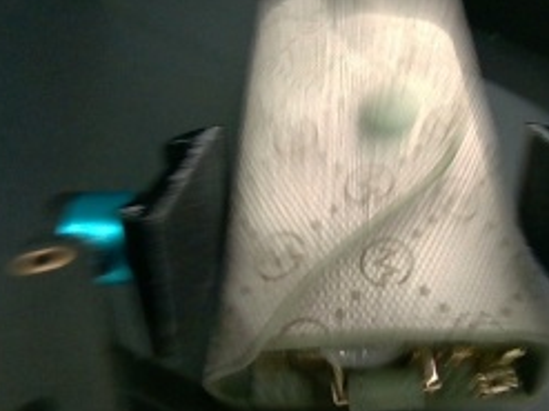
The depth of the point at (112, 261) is 8 centimeters.
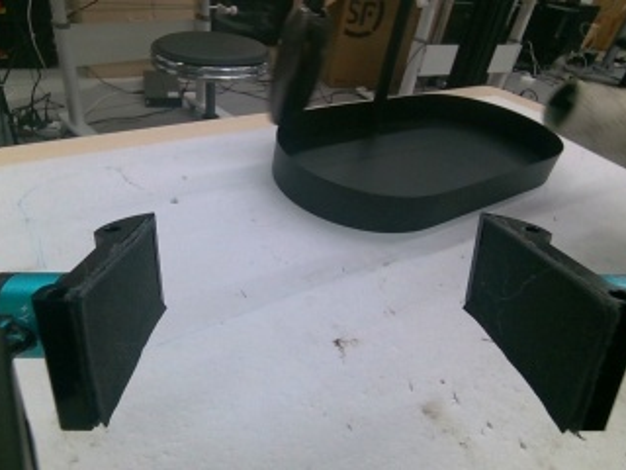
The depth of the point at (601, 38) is 377 centimeters.
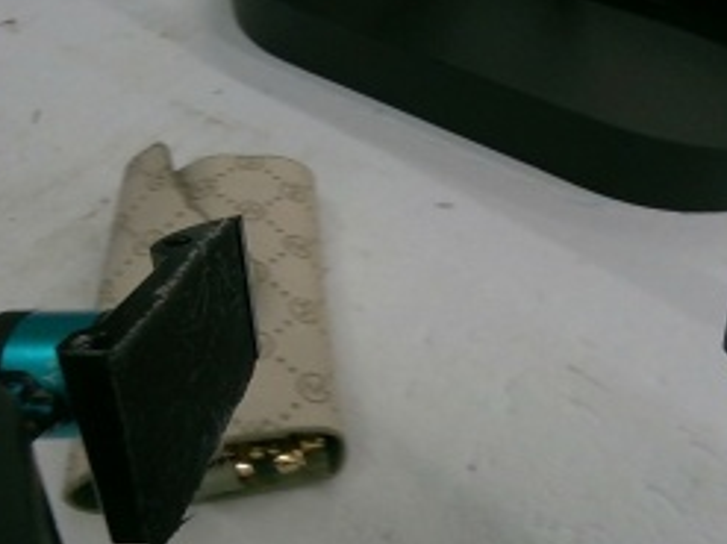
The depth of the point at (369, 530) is 16 centimeters.
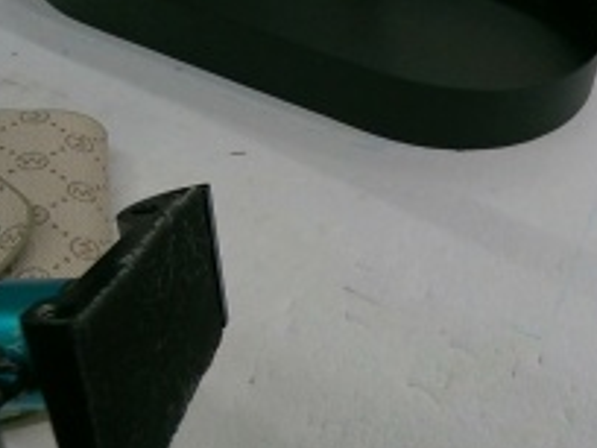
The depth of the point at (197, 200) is 10 centimeters.
